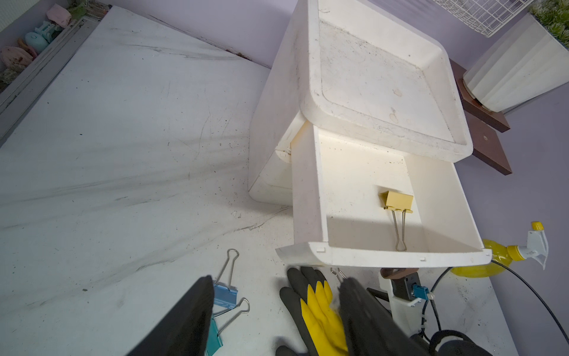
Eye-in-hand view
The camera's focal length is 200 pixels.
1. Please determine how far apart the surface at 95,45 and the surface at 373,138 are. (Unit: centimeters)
approximately 56.3 cm
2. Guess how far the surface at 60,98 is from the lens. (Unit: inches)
approximately 13.6 in
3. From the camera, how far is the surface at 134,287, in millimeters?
approximately 282 mm
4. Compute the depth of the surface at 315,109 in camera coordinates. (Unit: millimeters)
approximately 200 mm
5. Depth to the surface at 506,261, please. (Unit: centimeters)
approximately 45.2 cm
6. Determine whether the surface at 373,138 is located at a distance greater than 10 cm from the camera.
yes
